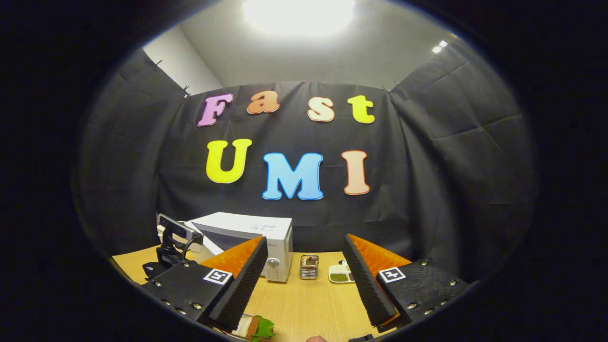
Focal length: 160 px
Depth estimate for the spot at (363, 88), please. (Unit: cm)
102.4cm
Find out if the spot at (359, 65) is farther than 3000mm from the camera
No
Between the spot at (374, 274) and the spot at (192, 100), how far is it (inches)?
62.2in
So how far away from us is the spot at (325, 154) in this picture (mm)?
899mm
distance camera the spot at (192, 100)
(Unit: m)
0.916m
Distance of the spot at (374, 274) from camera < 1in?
No
